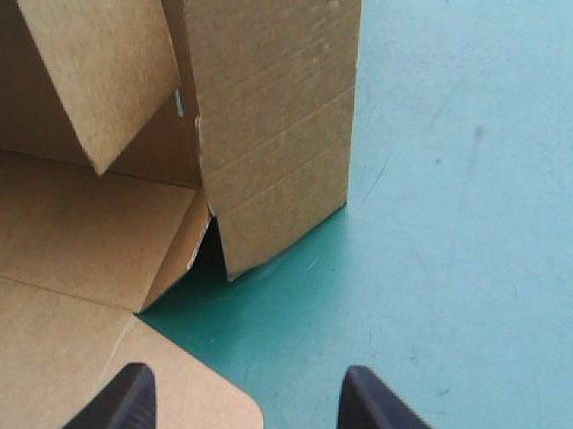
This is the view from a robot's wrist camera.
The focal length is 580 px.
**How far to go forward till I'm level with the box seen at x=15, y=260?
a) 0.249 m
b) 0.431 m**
a)

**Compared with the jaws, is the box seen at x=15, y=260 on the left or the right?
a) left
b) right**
a)

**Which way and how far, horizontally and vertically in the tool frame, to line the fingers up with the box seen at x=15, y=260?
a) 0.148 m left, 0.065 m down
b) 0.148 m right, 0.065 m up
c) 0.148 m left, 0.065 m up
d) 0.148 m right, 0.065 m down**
a)

